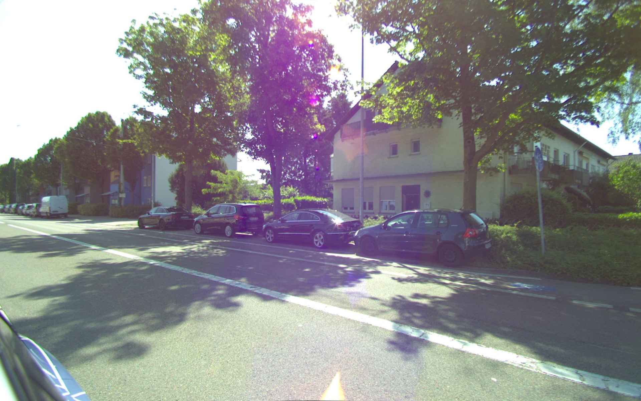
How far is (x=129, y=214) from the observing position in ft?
120

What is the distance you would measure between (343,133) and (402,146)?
170 inches

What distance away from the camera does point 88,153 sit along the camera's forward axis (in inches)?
1632

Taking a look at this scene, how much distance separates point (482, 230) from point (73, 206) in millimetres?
56776

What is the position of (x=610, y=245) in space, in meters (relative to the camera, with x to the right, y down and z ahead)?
(7.16, 1.09, 8.10)

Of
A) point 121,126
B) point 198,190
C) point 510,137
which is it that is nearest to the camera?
point 510,137

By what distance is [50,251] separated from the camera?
34.7 feet

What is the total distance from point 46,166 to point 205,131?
162 ft

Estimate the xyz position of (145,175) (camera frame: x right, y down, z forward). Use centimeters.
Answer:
(-2101, -291, 4121)

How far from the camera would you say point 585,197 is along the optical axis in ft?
75.1

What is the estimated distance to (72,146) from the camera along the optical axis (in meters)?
42.0

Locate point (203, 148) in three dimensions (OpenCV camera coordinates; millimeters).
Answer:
(-8269, -3655, 24556)

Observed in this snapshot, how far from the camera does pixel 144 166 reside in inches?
1456

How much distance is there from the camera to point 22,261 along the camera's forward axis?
868 centimetres

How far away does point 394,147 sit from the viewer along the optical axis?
73.0ft

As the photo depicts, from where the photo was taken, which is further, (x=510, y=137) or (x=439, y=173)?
(x=439, y=173)

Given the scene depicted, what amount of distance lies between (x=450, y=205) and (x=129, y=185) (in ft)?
125

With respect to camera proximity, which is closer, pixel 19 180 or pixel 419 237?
pixel 419 237

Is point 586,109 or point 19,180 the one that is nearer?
point 586,109

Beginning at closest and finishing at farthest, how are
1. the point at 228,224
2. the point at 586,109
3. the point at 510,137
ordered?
the point at 586,109 < the point at 510,137 < the point at 228,224

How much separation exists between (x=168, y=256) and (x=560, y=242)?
10901mm

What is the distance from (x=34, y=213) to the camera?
45630mm

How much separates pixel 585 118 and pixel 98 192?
181ft
